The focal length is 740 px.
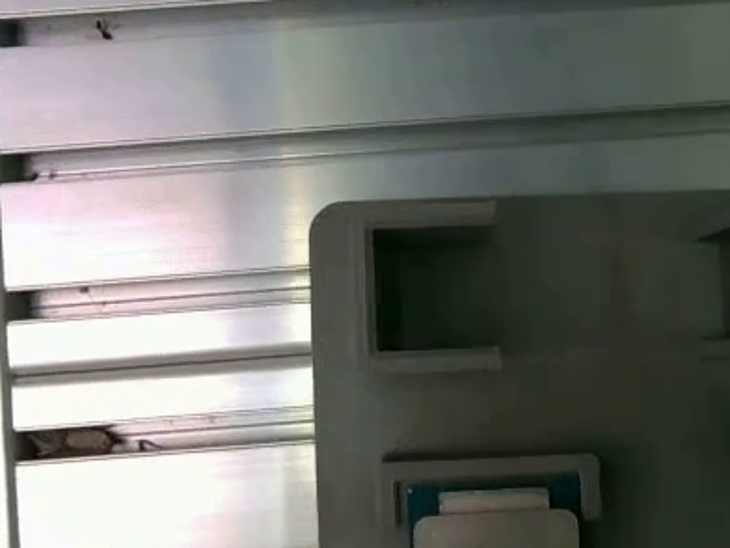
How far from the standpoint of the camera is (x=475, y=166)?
213 millimetres

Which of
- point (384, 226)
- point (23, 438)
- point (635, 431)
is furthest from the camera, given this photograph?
point (23, 438)

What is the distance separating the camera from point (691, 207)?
0.662ft

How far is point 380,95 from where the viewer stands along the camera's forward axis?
21.7 centimetres

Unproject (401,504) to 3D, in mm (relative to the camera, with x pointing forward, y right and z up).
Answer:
(189, 10, -60)

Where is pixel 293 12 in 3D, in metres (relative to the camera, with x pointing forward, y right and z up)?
(0.222, -0.021, 0.076)

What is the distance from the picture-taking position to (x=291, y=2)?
22.2 cm

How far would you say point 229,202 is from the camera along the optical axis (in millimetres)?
217

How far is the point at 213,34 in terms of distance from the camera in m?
0.22

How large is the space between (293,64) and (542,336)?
106 mm

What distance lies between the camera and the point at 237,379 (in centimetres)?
21.2

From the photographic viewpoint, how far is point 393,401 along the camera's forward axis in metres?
0.20

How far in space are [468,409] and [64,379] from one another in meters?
0.12

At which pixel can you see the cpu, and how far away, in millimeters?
[494,528], 183 millimeters

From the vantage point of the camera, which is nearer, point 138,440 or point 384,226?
point 384,226

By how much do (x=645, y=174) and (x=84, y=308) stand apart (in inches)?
6.57

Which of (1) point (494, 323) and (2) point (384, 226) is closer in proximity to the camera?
(2) point (384, 226)

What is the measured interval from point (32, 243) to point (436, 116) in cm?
12.2
